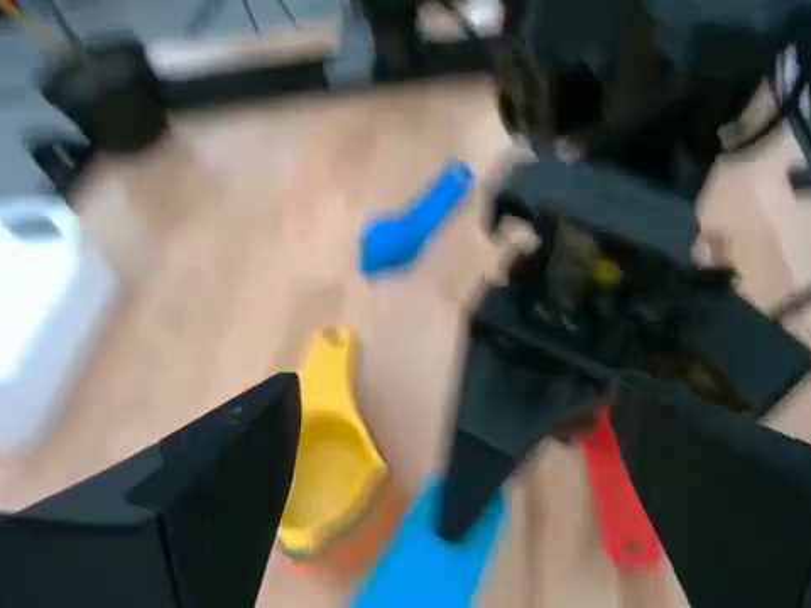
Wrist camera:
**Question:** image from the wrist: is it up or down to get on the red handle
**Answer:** Down.

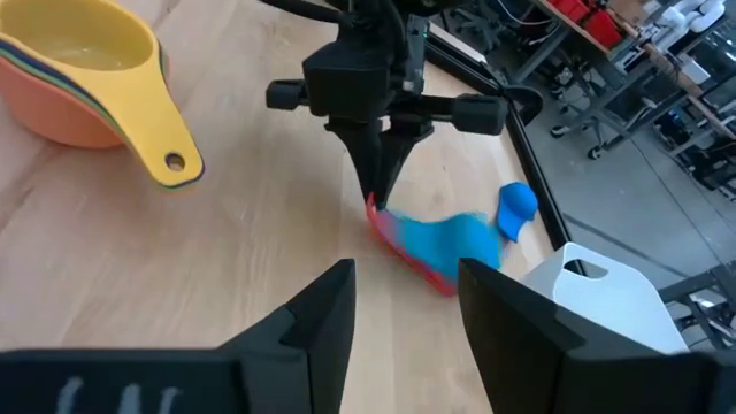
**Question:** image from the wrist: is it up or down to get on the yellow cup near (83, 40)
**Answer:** Up.

